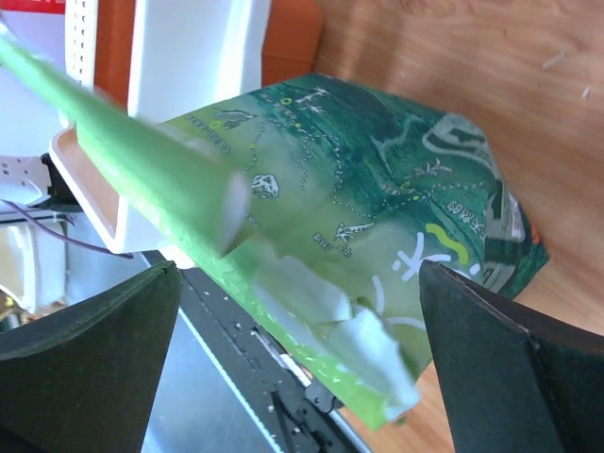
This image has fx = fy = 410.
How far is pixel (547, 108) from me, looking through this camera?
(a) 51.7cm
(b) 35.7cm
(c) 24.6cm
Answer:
c
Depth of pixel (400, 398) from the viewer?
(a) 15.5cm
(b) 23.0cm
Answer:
a
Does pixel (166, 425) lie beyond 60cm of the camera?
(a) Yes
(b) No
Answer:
a
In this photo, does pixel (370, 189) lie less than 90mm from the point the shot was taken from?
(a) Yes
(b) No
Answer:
b
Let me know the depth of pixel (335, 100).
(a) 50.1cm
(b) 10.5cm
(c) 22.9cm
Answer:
c
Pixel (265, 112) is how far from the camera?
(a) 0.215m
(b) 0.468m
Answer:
a
